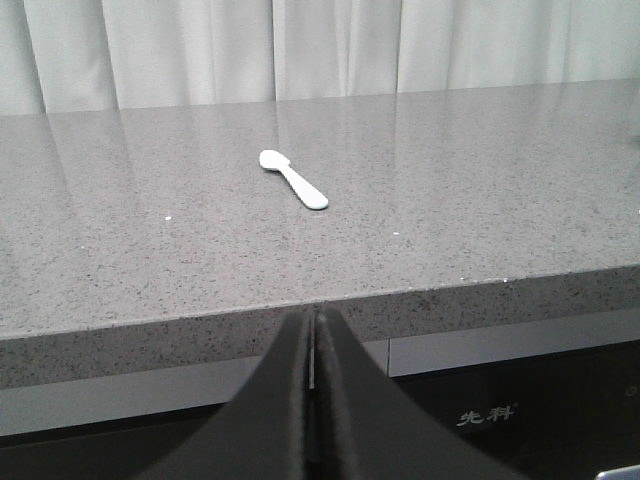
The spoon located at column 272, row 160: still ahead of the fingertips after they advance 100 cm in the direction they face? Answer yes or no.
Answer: No
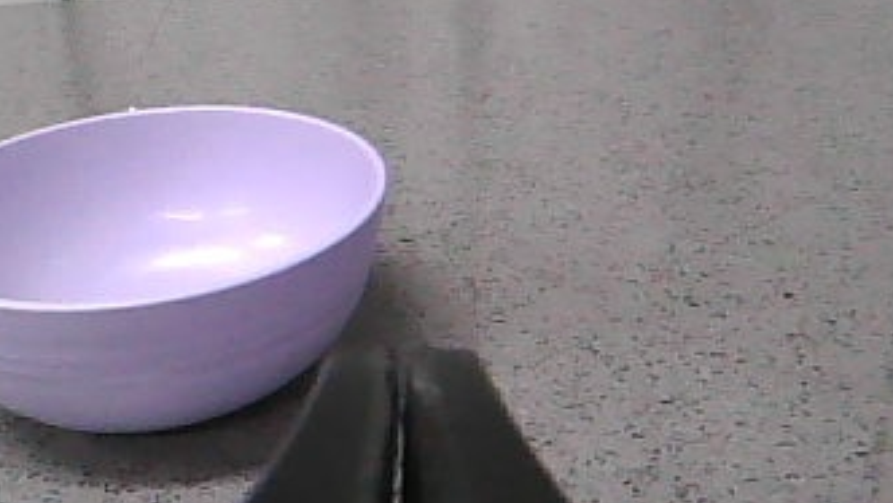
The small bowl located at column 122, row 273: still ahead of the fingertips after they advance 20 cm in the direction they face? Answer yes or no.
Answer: Yes
